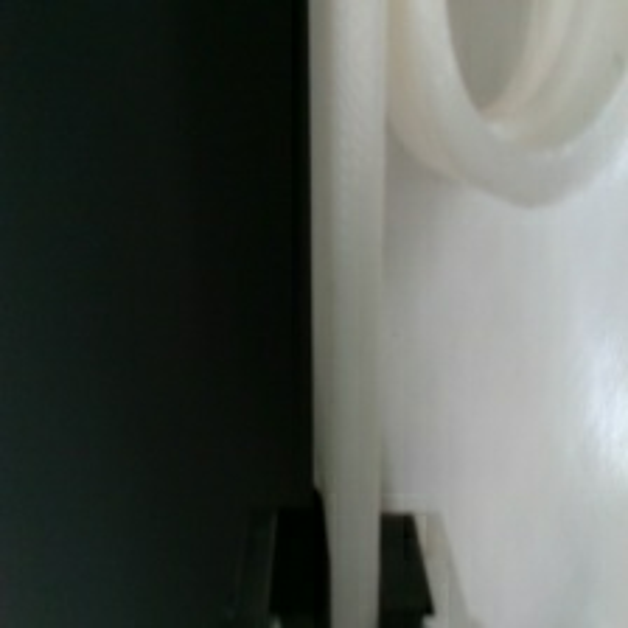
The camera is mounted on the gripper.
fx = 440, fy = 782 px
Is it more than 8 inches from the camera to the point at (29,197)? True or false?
False
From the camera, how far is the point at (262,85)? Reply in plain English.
Somewhere near 4.1 inches.
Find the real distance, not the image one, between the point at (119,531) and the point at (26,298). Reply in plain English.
That's roughly 1.6 inches.
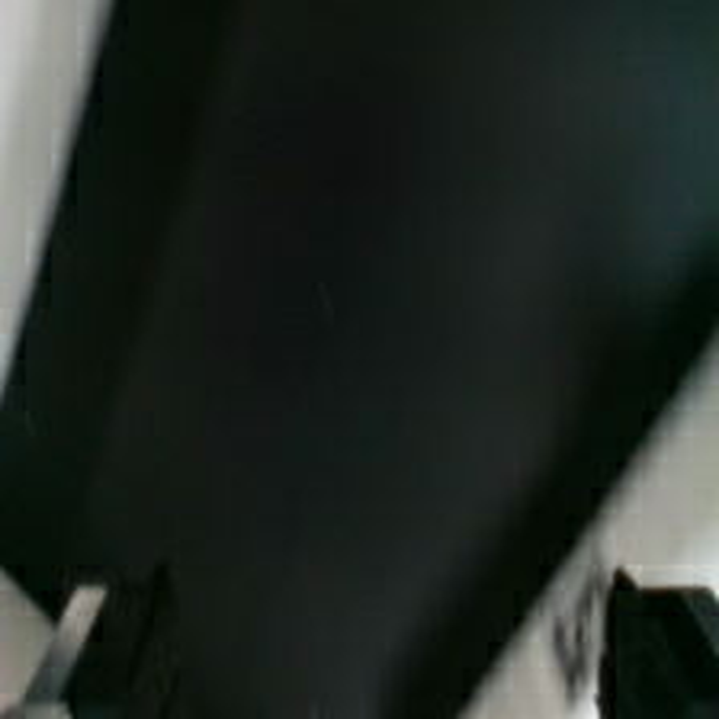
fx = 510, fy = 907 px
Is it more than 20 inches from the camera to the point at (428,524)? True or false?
False
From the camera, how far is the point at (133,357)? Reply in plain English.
Somewhere near 6.6 inches.
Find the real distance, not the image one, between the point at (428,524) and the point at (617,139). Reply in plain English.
That's roughly 3.6 inches.
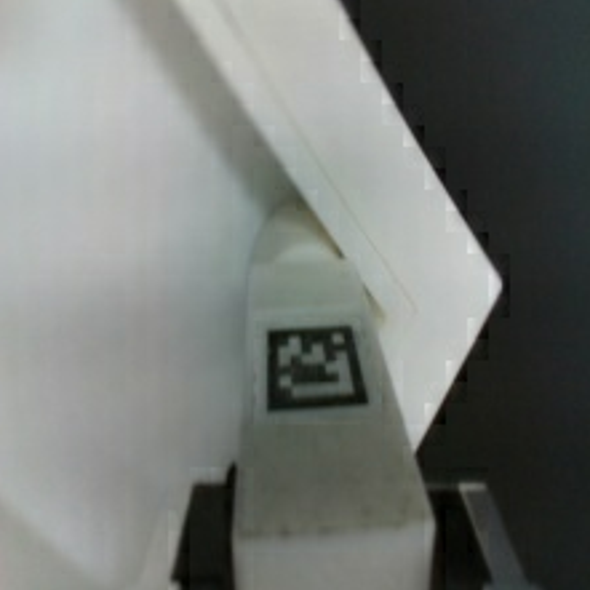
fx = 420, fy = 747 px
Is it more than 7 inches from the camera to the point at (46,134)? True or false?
False
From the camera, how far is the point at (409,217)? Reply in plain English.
Somewhere near 5.0 inches.
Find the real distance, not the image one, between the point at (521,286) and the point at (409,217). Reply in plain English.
That's roughly 2.7 inches.
